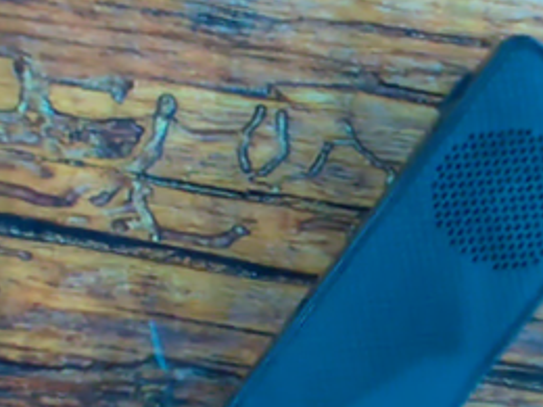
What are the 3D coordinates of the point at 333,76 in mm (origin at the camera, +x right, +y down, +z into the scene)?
(22, -46, 338)

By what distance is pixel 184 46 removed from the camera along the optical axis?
0.33 meters

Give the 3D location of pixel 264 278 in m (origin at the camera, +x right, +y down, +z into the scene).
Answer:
(-0.003, 0.028, 0.345)

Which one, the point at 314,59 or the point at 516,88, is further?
the point at 314,59

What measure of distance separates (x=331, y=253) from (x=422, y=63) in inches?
3.00

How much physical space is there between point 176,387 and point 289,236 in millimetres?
70

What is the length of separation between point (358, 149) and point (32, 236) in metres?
0.12

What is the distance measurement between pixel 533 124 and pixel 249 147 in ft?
0.33

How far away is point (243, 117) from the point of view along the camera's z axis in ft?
1.11

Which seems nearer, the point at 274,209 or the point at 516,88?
the point at 516,88

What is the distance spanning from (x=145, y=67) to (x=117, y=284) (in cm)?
7.9

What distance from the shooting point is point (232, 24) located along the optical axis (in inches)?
13.14

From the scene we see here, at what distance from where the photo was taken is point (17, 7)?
1.079 ft

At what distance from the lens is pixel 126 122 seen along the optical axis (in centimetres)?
33.5

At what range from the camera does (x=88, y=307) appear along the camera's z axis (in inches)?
13.47

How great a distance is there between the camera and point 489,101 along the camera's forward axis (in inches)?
11.28

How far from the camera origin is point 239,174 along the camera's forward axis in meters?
0.34

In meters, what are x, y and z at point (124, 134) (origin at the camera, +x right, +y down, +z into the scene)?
(-0.052, -0.025, 0.336)

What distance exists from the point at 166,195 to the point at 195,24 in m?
0.06

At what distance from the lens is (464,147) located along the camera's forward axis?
0.947 feet
